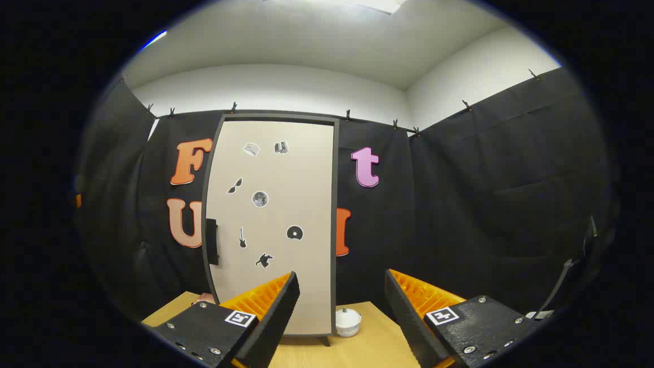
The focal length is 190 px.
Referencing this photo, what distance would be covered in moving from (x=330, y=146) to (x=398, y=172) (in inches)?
32.54

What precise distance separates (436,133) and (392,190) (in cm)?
60.7

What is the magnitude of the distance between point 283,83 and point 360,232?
1.987 meters

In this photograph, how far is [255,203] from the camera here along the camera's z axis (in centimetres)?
49.0

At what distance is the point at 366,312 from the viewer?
0.785 meters

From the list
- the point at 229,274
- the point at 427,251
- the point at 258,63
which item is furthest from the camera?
the point at 258,63

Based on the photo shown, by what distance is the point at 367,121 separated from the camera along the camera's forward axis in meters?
1.304

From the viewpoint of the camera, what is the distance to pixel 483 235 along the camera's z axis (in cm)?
64.5

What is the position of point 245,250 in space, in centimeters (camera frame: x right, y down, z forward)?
(-24.1, 21.5, 45.4)

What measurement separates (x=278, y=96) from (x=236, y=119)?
4.899 ft

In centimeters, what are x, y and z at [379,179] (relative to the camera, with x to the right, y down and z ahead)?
(35.4, -3.4, 118.1)

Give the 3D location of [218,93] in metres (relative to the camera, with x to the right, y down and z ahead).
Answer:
(-1.269, -1.196, 1.562)

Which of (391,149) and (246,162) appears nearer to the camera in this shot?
(246,162)

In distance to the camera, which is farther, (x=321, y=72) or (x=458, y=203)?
(x=321, y=72)

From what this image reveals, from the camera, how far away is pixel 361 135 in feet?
4.106

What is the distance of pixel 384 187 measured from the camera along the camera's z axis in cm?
117.2

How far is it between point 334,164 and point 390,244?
2.713ft

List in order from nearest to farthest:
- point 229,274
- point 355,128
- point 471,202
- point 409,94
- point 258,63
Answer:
1. point 229,274
2. point 471,202
3. point 355,128
4. point 258,63
5. point 409,94

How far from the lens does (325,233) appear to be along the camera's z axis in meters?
0.503

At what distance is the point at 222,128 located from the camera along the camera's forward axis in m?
0.521

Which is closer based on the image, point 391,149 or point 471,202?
point 471,202

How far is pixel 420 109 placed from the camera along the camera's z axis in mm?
1883

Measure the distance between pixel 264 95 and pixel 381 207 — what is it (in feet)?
5.836
